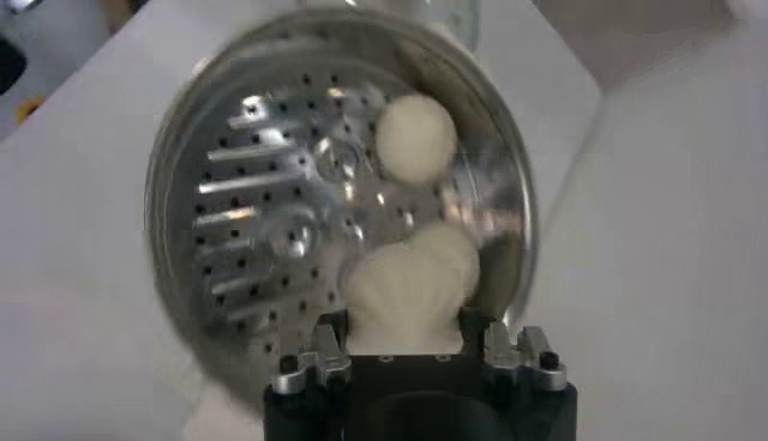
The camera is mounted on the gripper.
Side to side, the width of the bun is about 0.069 meters.
